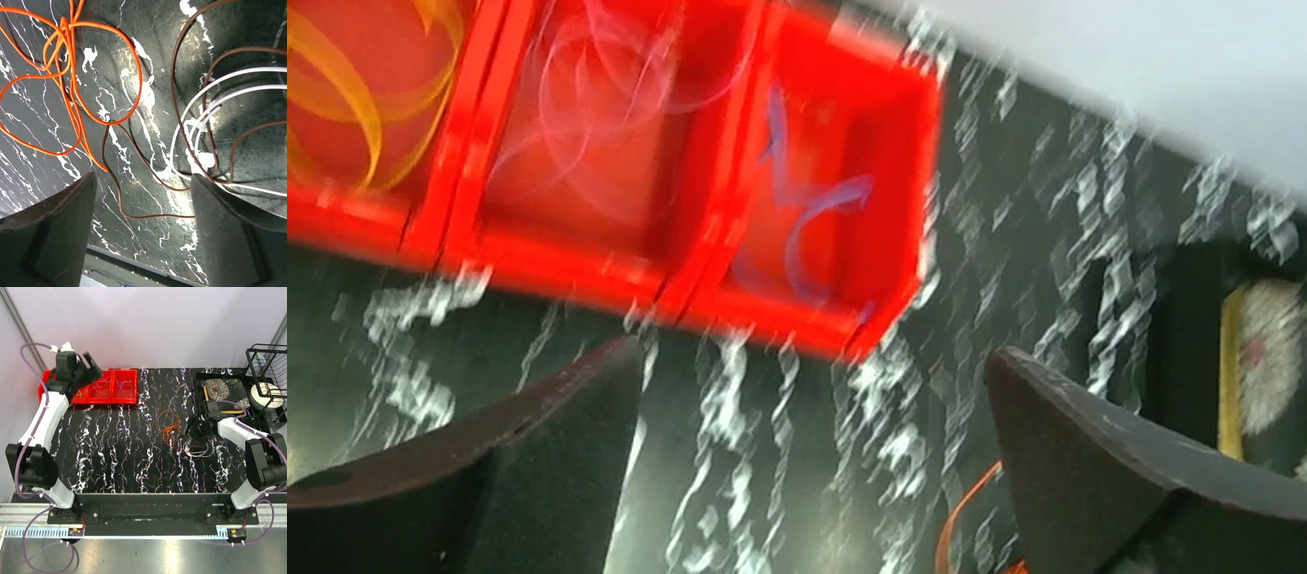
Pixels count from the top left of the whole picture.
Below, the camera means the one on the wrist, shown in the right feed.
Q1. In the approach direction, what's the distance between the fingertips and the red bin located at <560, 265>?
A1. About 5.6 inches

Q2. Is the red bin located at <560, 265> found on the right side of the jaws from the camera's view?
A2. No

